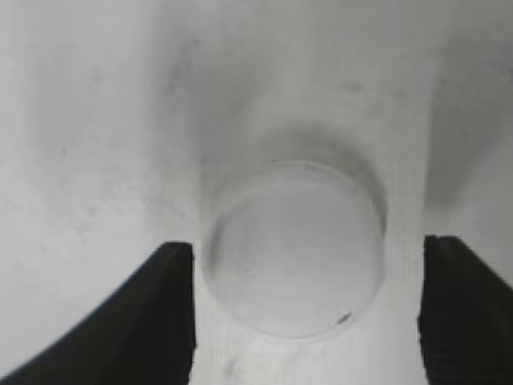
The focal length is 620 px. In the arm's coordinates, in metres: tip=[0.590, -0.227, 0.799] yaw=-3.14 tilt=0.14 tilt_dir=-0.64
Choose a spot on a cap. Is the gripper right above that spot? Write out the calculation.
Cap: at (293, 248)
Spot straight below the gripper: (312, 265)
Error right in the image ≈ -0.004 m
Error up in the image ≈ 0.004 m
Image right, in the arm's axes = (cos(yaw), sin(yaw)) = (cos(-3.14), sin(-3.14)) = (-1.000, -0.002)
Image up, in the arm's axes = (-sin(yaw), cos(yaw)) = (0.002, -1.000)
Move = error right · image right + error up · image up = -0.004 · (-1.000, -0.002) + 0.004 · (0.002, -1.000) = (0.004, -0.004) m
Goal = tip + move = (0.590, -0.227) + (0.004, -0.004) = (0.594, -0.231) m
Distance to move = √(0.004² + (-0.004)²) = 0.006 m
Lined up (within 0.02 m)? 0.006 < 0.02, so yes
